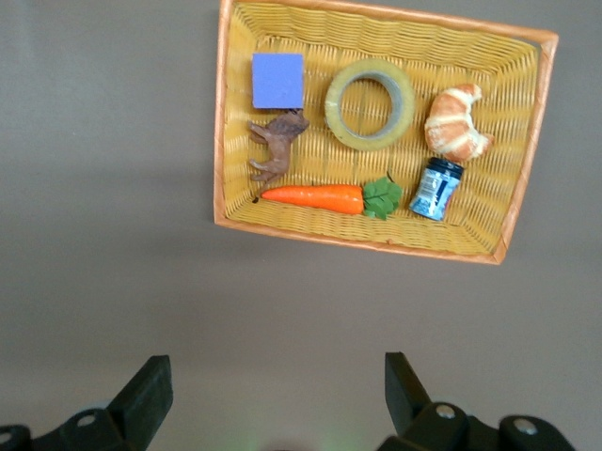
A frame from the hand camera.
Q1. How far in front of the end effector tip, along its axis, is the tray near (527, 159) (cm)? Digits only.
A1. 29.6

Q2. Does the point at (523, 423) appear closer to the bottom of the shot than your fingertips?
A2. yes

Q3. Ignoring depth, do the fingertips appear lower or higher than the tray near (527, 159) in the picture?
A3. lower

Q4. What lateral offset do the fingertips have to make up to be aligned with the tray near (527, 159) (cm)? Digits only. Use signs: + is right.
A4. 29.2

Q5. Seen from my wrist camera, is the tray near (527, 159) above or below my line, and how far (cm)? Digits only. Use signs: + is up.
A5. 11.0

